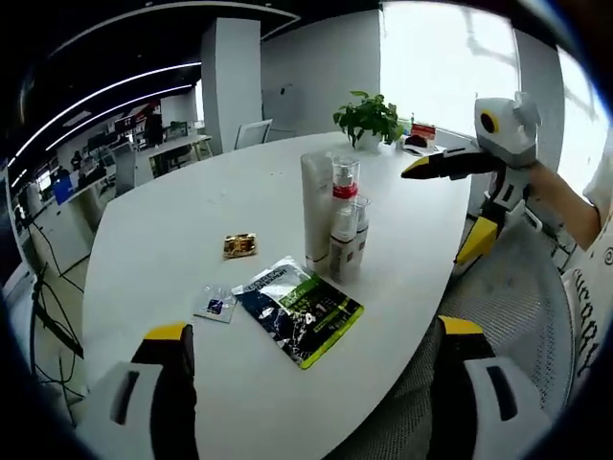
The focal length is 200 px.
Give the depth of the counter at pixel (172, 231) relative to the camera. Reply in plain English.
The counter at pixel (172, 231) lies at roughly 16.1 in from the camera.
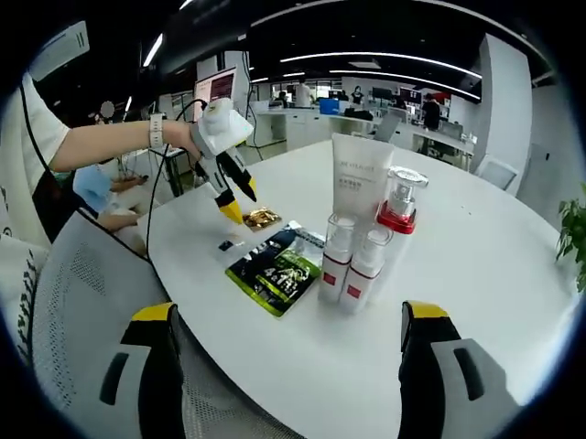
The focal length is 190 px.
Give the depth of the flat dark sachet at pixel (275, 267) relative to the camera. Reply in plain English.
The flat dark sachet at pixel (275, 267) lies at roughly 10.8 in from the camera.
